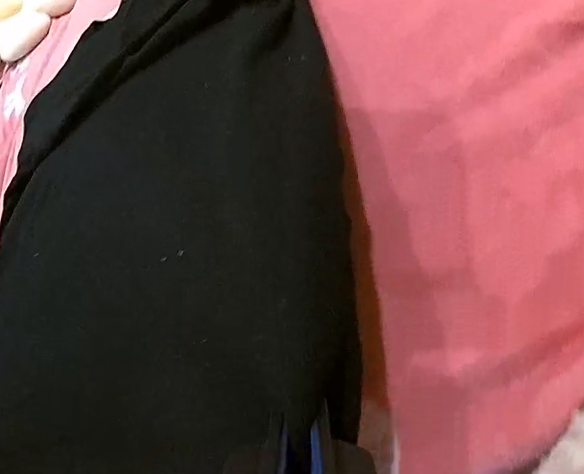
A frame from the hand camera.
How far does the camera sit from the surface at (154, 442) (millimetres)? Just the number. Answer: 185
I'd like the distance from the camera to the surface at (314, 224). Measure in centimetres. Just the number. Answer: 18.1
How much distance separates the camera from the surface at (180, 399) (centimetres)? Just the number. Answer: 18.8
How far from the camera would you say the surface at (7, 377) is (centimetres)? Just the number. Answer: 24.5
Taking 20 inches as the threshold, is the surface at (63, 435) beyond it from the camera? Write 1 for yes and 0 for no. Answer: 0
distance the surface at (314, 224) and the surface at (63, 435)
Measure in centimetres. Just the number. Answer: 19.7
